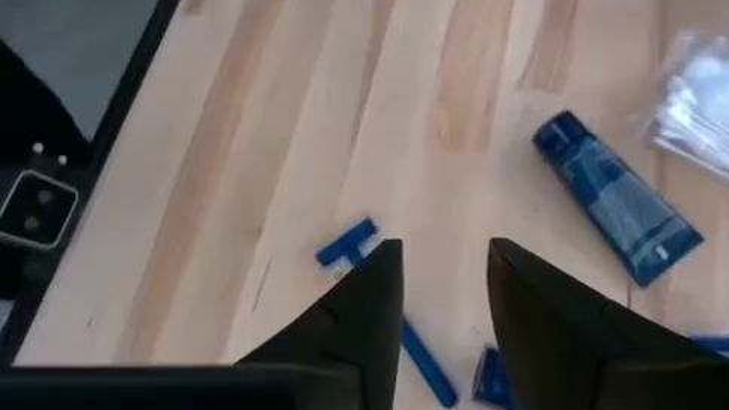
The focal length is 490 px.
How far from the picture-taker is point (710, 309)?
0.241 meters

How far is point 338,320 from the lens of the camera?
71 mm

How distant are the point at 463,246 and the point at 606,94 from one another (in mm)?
134

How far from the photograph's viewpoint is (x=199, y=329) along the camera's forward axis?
12.30 inches

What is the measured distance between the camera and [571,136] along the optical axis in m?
0.265

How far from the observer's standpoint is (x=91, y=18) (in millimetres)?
1749

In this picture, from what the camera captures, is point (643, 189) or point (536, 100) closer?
point (643, 189)

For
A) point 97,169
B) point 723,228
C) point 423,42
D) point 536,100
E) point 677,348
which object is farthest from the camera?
point 97,169

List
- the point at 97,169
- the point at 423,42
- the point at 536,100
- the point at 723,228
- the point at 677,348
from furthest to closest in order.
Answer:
the point at 97,169 → the point at 423,42 → the point at 536,100 → the point at 723,228 → the point at 677,348

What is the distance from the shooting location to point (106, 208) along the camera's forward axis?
0.361 metres

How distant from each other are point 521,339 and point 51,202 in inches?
13.68

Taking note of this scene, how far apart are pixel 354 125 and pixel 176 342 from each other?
0.577 ft

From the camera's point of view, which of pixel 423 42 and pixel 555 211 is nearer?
pixel 555 211

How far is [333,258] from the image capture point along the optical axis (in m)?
0.297

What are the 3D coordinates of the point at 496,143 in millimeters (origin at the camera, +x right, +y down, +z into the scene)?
(83, -38, 302)

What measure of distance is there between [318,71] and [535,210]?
0.182 meters

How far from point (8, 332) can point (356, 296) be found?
360mm

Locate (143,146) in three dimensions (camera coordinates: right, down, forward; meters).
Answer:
(-0.161, -0.043, 0.372)

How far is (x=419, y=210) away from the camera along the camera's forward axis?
30.1 cm

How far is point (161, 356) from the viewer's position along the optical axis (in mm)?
313

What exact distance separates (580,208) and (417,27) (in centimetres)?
17.2

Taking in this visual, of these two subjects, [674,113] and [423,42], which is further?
[423,42]

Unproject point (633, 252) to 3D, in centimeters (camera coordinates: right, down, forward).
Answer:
(14.5, 2.6, 25.3)
